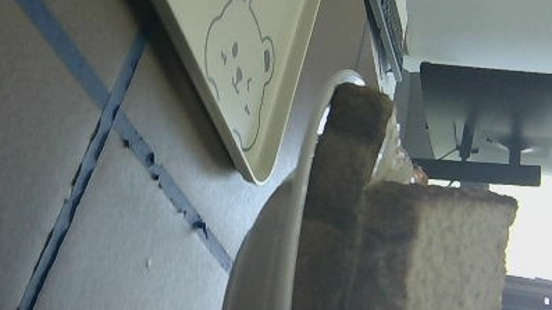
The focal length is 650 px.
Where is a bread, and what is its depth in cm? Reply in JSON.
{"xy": [401, 263], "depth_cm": 16.1}
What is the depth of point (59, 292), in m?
0.261
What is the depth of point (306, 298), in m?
0.169
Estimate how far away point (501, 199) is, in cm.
17.6
